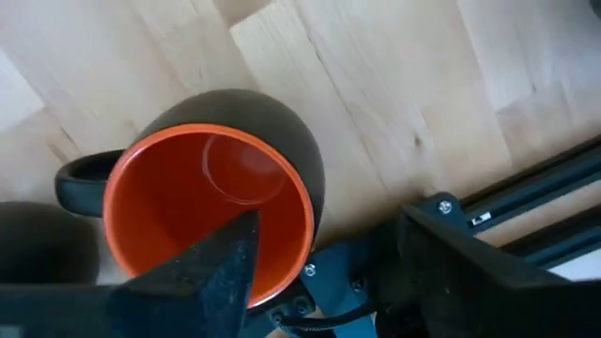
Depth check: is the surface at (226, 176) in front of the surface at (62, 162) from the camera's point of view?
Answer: Yes
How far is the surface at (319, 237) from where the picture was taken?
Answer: About 9.6 inches.
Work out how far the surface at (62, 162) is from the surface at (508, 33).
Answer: Roughly 12.9 inches in a straight line.
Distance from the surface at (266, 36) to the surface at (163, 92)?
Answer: I'd say 3.2 inches.
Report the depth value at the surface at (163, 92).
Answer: I'd say 8.3 inches.
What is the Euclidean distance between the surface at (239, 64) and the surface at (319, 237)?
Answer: Roughly 5.6 inches in a straight line.
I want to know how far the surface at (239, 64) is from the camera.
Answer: That's 8.1 inches.
